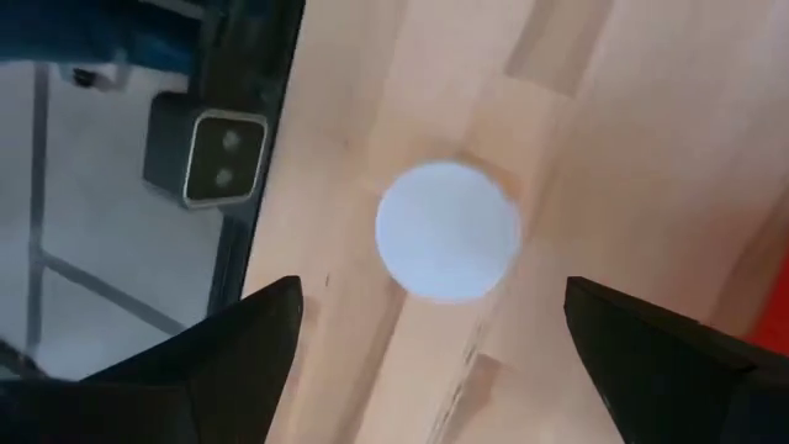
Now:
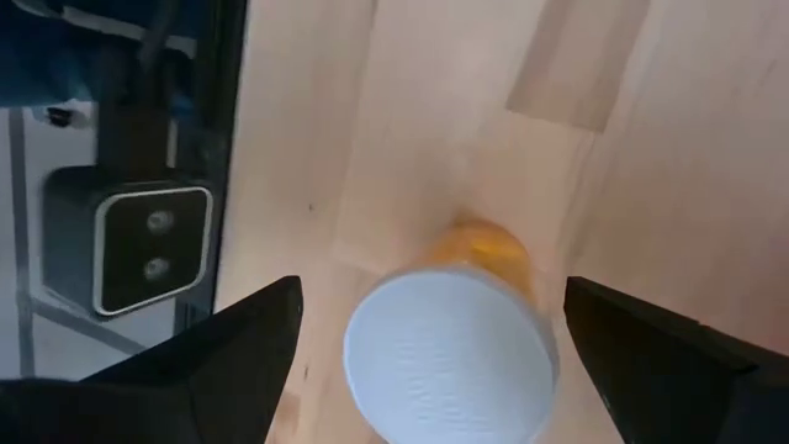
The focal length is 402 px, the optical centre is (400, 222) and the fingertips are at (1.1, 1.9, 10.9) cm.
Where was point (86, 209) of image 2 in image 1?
[188, 119]
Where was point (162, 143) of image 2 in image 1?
[236, 82]
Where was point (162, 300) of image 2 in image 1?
[224, 204]
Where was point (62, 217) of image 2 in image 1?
[163, 129]
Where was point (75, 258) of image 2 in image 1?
[171, 157]
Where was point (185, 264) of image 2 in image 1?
[243, 180]
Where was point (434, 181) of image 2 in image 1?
[443, 127]
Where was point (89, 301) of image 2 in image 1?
[179, 189]
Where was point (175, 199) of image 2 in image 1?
[243, 126]
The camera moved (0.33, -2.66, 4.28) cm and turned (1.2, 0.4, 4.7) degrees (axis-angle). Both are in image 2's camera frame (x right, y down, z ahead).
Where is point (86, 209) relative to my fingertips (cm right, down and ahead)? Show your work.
In image 1: (188, 119)
Lens distortion: small
Without the rotation = (188, 119) rotated by (-1.2, -0.4, -4.7) degrees = (178, 145)
Parallax in x = 178 - 86 = 92 px
Pixels from centre = 178 - 400 = -222 px
Depth = (focal length * move right - pixels from centre * move ahead) / parallax = (402 * 0.33 - (-222) * 4.28) / 92 = (132.66 - (-950.16)) / 92 = 1082.82 / 92 = 11.8 cm
Right of the camera: about -9.4 cm
Down from the camera: about -0.4 cm
From the fingertips = (right, down, depth) - fingertips = (-9.4, -0.4, 11.8) - (1.1, 1.9, 10.9) = (-10.5, -2.3, 0.9) cm
Between the fingers? no
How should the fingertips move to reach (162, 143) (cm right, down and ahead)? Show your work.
In image 1: (236, 82)
Lens distortion: small
Without the rotation = (236, 82) rotated by (-1.2, -0.4, -4.7) degrees = (223, 105)
Parallax in x = 223 - 162 = 61 px
Pixels from centre = 223 - 400 = -177 px
Depth = (focal length * move right - pixels from centre * move ahead) / parallax = (402 * 0.33 - (-177) * 4.28) / 61 = (132.66 - (-757.56)) / 61 = 890.22 / 61 = 14.6 cm
Right of the camera: about -8.8 cm
Down from the camera: about -2.9 cm
From the fingertips = (right, down, depth) - fingertips = (-8.8, -2.9, 14.6) - (1.1, 1.9, 10.9) = (-9.9, -4.8, 3.7) cm
Between the fingers? no
